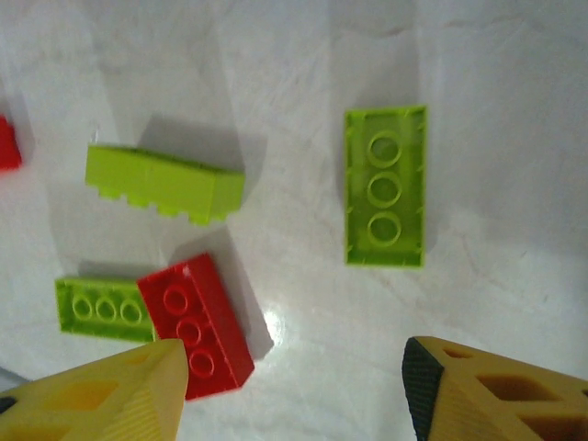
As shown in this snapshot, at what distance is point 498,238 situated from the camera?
0.479 ft

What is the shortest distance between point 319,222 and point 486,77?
8.9 cm

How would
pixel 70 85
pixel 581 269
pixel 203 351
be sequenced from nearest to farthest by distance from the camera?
pixel 581 269 → pixel 203 351 → pixel 70 85

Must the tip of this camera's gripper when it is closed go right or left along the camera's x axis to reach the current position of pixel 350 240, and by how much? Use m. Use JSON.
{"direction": "right", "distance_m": 0.024}

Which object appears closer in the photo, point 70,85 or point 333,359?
point 333,359

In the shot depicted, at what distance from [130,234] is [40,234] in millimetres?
64

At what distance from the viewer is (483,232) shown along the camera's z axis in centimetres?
14.7

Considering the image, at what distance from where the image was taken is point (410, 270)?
15.7 cm

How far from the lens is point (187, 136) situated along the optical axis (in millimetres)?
179

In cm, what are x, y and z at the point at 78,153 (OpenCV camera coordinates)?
(-11.7, -3.8, 19.9)

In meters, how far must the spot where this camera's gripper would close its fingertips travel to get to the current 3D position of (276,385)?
0.102

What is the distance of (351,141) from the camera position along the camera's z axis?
14.7cm

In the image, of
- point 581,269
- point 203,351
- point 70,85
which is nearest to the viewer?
point 581,269

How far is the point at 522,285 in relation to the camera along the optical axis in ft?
0.478

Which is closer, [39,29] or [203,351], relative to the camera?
[203,351]

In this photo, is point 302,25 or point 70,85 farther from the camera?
point 70,85

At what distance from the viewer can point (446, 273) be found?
153 mm

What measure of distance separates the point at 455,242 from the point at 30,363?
26.2 centimetres

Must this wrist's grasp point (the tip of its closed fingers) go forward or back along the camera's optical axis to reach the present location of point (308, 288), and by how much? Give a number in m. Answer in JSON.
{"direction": "forward", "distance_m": 0.079}

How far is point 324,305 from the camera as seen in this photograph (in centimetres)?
17.0

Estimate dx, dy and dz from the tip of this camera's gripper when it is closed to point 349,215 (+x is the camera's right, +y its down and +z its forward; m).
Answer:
(0.023, -0.038, 0.057)

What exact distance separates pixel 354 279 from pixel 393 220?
0.036m

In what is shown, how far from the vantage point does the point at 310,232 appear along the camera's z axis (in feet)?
0.551

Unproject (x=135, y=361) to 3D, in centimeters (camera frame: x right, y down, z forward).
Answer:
(-3.3, 3.0, 7.7)

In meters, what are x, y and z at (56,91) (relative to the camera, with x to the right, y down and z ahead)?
(-0.129, -0.072, 0.197)

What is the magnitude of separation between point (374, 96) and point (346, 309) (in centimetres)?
9.5

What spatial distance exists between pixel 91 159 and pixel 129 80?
0.171ft
